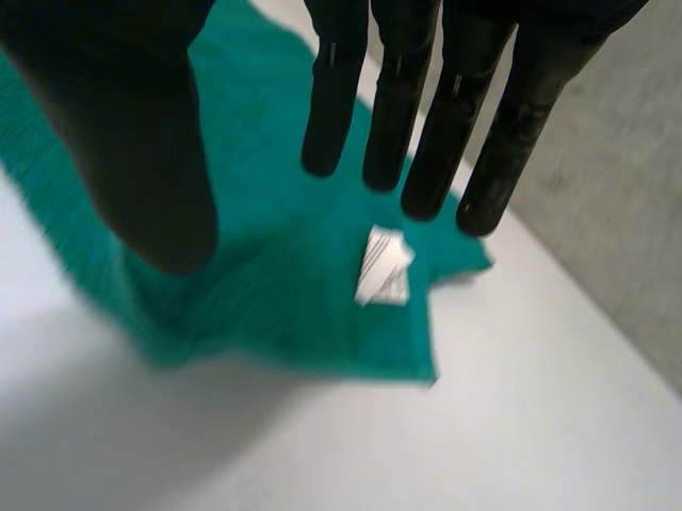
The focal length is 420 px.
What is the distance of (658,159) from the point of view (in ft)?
1.691

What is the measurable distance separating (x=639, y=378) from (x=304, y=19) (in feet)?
2.236

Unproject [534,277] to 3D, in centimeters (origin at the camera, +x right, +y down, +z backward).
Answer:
(24.1, 3.1, -51.1)

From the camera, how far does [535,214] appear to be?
61.0 cm

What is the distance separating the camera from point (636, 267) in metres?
0.552

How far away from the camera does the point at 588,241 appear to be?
1.897ft

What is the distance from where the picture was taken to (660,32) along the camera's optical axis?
49.0 cm

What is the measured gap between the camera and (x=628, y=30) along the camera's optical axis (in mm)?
507

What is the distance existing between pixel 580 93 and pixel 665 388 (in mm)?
403

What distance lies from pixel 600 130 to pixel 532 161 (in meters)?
0.089

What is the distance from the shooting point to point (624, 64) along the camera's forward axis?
51.4cm

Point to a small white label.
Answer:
(384, 266)

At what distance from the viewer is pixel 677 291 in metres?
0.532

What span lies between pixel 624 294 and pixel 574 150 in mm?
207

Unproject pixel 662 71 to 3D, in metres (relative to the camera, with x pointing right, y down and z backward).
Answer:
(0.387, -0.215, -0.496)
